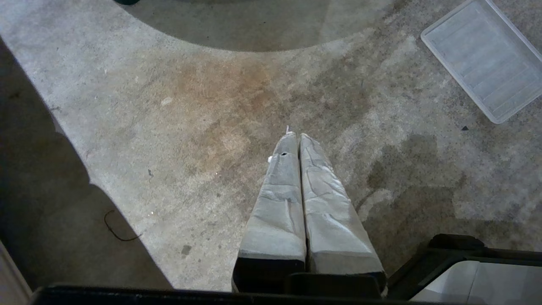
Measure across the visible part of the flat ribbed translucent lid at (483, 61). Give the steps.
Real size ≈ 18.7 cm
Edges: (458, 83), (519, 31)
Size in the image = √((519 - 458)² + (83 - 31)²) = 80 px
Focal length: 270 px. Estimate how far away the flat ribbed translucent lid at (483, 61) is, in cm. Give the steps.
Distance = focal length · real size / size in the image = 270 · 18.7 / 80 = 63.1 cm
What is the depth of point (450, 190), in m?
0.582
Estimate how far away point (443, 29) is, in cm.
62.7
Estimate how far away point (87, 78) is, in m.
0.646
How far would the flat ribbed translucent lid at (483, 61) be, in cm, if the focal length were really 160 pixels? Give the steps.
Distance = focal length · real size / size in the image = 160 · 18.7 / 80 = 37.4 cm
